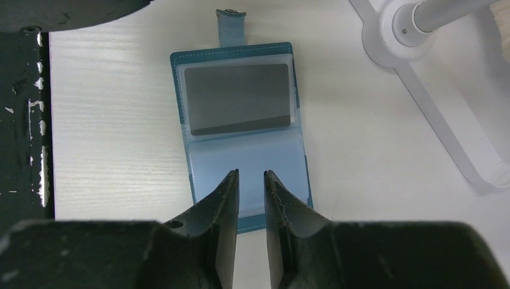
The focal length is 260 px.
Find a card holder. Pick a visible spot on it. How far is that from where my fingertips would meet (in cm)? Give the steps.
Where the fingertips would meet: at (250, 174), depth ≈ 15.0 cm
Card holder: at (236, 82), depth ≈ 21.2 cm
Forward = object depth - fingertip depth = 21.2 - 15.0 = 6.2 cm
Right of the fingertips ≈ -1.2 cm
Down from the fingertips ≈ -6.8 cm
Straight-line distance = √(forward² + right² + down²) = √(6.2² + (-1.2)² + (-6.8)²) = 9.3 cm
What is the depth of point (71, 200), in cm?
20.6
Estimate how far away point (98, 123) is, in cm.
20.7
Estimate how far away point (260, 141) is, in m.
0.220
